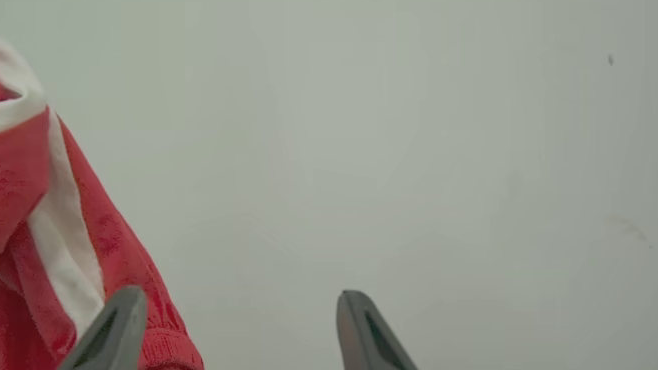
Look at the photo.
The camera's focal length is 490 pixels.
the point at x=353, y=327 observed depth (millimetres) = 94
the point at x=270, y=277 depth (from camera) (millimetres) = 632
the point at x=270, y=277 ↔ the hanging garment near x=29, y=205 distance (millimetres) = 480
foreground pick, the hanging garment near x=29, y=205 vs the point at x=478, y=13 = hanging garment near x=29, y=205
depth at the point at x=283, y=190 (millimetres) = 605
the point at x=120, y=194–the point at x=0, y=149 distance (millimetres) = 525
